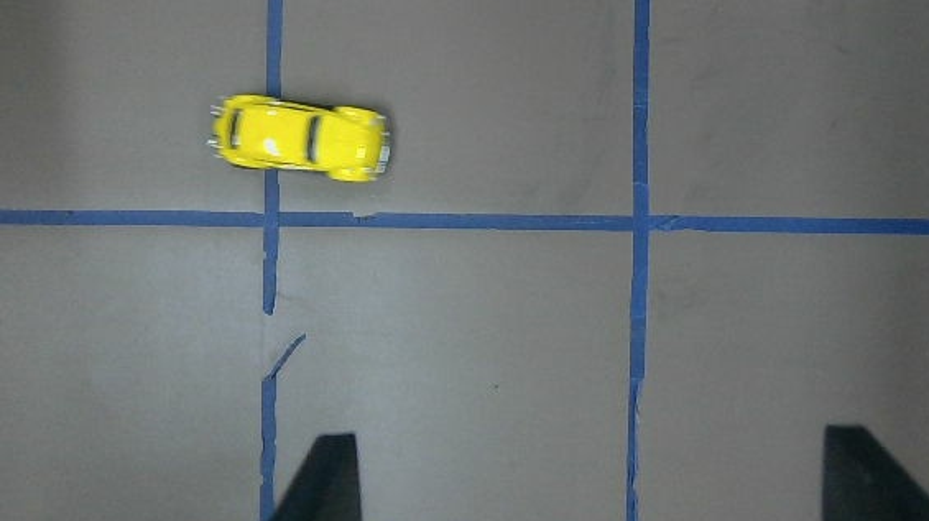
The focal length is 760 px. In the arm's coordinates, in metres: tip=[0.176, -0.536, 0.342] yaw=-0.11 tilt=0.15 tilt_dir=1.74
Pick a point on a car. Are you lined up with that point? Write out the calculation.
Car: pixel (260, 130)
Where the gripper would land: (572, 283)
Gap right in the picture: about -0.197 m
Gap up in the picture: about 0.103 m
Picture right, in the arm's axes = (cos(yaw), sin(yaw)) = (cos(-0.11), sin(-0.11)) = (0.994, -0.110)
Picture up, in the arm's axes = (-sin(yaw), cos(yaw)) = (0.110, 0.994)
Move = gap right * picture right + gap up * picture up = -0.197 * (0.994, -0.110) + 0.103 * (0.110, 0.994) = (-0.184, 0.124) m
Target = tip + move = (0.176, -0.536) + (-0.184, 0.124) = (-0.008, -0.412) m
Distance to move = sqrt((-0.184)^2 + 0.124^2) = 0.222 m
Lined up (within 0.02 m)? 0.222 >= 0.02, so no
